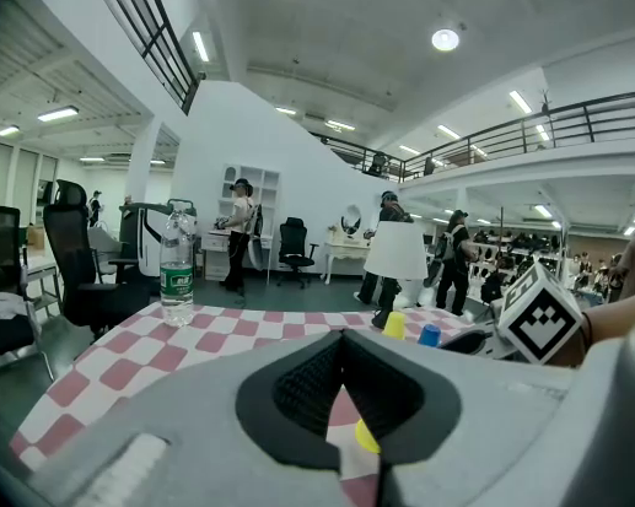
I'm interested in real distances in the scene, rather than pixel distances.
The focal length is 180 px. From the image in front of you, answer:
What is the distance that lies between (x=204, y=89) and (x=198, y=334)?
4445 mm

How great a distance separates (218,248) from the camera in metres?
2.55

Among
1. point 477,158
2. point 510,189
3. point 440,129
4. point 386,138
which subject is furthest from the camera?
point 386,138

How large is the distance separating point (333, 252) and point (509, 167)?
11.911 feet

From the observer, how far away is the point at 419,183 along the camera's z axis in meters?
4.42

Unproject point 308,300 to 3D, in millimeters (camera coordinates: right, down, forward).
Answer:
(-131, 679, 2693)

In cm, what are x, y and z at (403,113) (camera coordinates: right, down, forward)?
(286.8, -484.4, 497.5)

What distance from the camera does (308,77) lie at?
4657 millimetres

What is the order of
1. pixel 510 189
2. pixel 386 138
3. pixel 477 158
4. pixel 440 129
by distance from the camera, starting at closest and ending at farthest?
1. pixel 510 189
2. pixel 477 158
3. pixel 440 129
4. pixel 386 138

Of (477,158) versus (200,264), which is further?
(477,158)

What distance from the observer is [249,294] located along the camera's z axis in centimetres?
258.5

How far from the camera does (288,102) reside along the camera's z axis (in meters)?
6.10

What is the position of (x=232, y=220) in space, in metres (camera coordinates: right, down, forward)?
(-1.083, -0.408, 2.281)

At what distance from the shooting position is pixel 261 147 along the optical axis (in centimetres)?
303.7

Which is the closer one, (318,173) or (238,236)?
(238,236)

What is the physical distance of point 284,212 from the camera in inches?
131.23

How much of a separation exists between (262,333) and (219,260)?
2682 millimetres

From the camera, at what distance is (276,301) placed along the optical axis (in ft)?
8.19

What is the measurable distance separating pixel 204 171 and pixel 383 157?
504.2cm

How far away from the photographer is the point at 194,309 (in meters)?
0.55

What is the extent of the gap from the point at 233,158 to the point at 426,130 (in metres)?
6.84

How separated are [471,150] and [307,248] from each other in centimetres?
434.6

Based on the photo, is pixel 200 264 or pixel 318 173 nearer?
pixel 200 264
